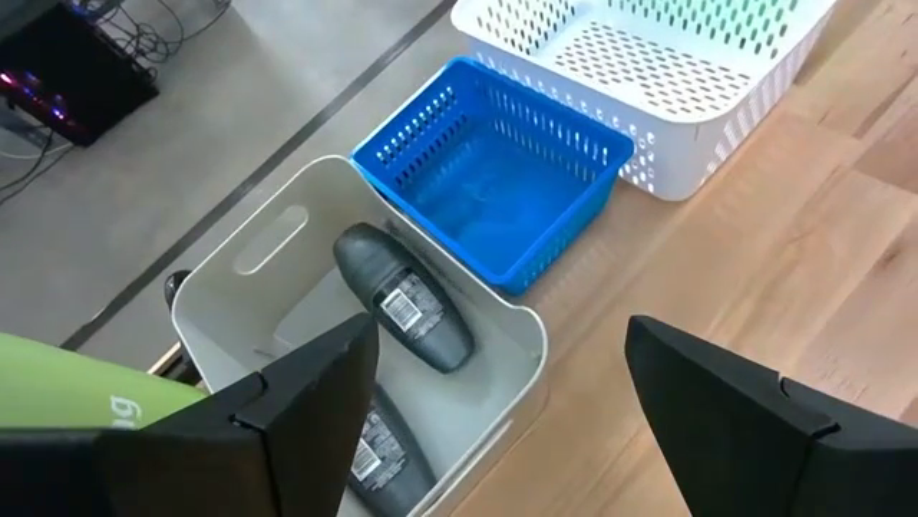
Along the gripper's own axes, the white perforated bin at x=677, y=69 is offset from the fingertips by 14.7 cm right, 7.3 cm up and 26.8 cm forward.
The blue bin at x=492, y=162 lies roughly 25.6 cm from the fingertips.
